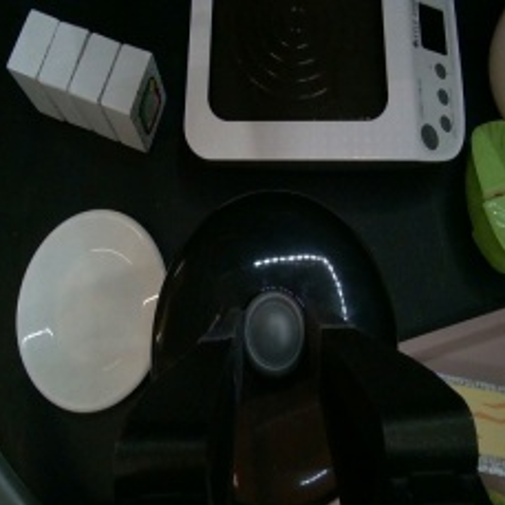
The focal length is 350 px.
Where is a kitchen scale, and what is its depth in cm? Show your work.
Position in the image: (316, 80)
Opposite edges: (188, 81), (459, 81)
Size in the image = 459 − 188 = 271 px
Actual size ≈ 17.9 cm
Depth = focal length × actual size ÷ size in the image = 350 × 17.9 ÷ 271 = 23.1 cm
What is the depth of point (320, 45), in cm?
23.3
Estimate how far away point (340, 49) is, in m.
0.23
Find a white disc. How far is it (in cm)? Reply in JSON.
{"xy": [98, 309], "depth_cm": 23.6}
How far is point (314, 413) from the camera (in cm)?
12.7
